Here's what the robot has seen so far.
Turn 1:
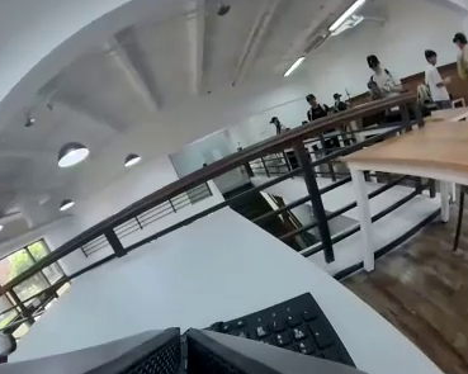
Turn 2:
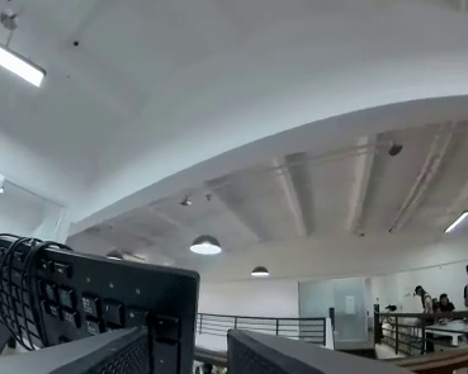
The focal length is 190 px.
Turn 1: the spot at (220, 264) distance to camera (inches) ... 19.1
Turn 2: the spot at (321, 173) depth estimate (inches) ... 150.1
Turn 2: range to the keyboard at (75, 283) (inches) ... 3.6
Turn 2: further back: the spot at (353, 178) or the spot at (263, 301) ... spot at (263, 301)
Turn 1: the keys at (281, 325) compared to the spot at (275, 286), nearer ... keys at (281, 325)
